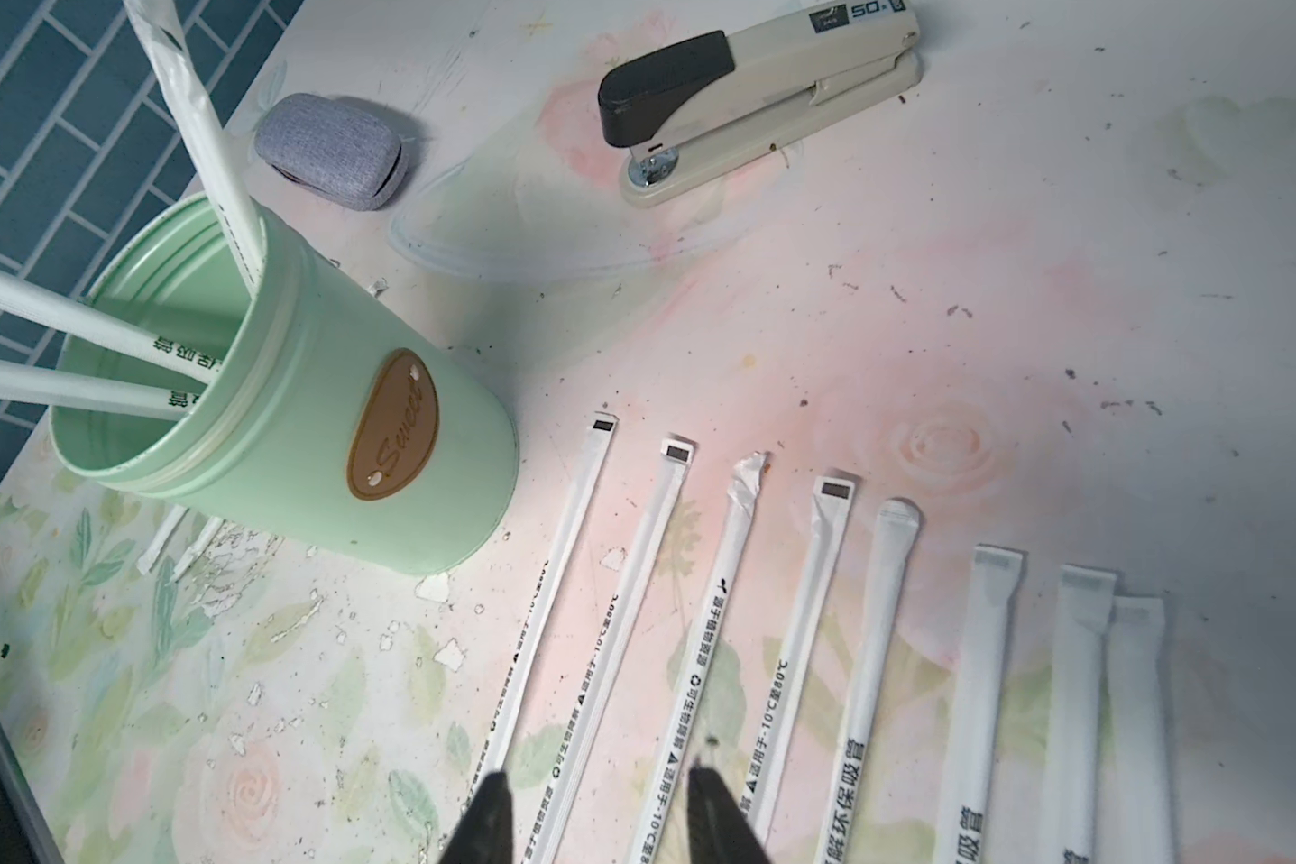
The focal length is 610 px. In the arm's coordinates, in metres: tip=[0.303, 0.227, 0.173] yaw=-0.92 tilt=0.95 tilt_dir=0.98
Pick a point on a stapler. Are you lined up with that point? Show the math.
Stapler: at (703, 105)
Spot straight below the gripper: (761, 764)
Offset right in the image ≈ 0.009 m (measured parallel to the ground, though from here the point appears left of the landing spot)
Offset up in the image ≈ 0.270 m
Image right, in the arm's axes = (cos(yaw), sin(yaw)) = (cos(-0.92), sin(-0.92)) = (0.606, -0.796)
Image up, in the arm's axes = (-sin(yaw), cos(yaw)) = (0.796, 0.606)
Move = offset right × image right + offset up × image up = 0.009 × (0.606, -0.796) + 0.270 × (0.796, 0.606) = (0.220, 0.156) m
Goal = tip + move = (0.303, 0.227) + (0.220, 0.156) = (0.523, 0.383) m
Length of the move = √(0.220² + 0.156²) = 0.270 m
Lined up (within 0.02 m)? 0.270 ≥ 0.02, so no
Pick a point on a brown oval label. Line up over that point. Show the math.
Brown oval label: at (397, 424)
Spot straight below the gripper: (761, 764)
Offset right in the image ≈ -0.111 m
Offset up in the image ≈ 0.111 m
Image right, in the arm's axes = (cos(yaw), sin(yaw)) = (cos(-0.92), sin(-0.92)) = (0.606, -0.796)
Image up, in the arm's axes = (-sin(yaw), cos(yaw)) = (0.796, 0.606)
Move = offset right × image right + offset up × image up = -0.111 × (0.606, -0.796) + 0.111 × (0.796, 0.606) = (0.021, 0.156) m
Goal = tip + move = (0.303, 0.227) + (0.021, 0.156) = (0.324, 0.383) m
Length of the move = √(0.021² + 0.156²) = 0.157 m
Lined up already (within 0.02 m)? 0.157 ≥ 0.02, so no
